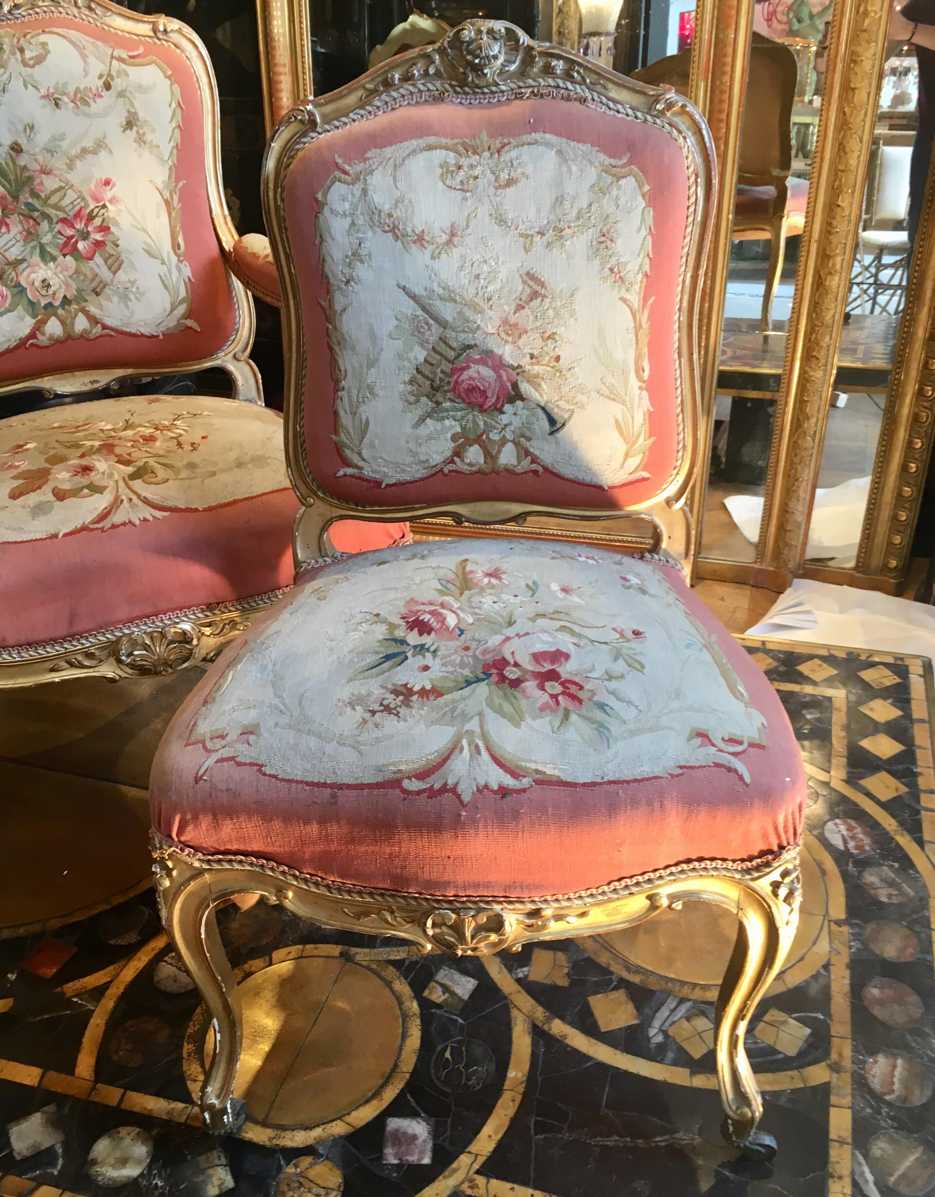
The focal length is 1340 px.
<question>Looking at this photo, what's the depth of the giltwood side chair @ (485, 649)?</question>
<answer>107.7 centimetres.</answer>
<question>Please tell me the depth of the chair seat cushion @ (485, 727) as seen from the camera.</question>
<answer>100.6 centimetres.</answer>
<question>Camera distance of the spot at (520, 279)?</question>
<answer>122.6 centimetres.</answer>
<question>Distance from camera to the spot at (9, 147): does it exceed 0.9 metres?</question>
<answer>Yep.</answer>
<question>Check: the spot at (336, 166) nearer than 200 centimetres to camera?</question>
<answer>Yep.</answer>
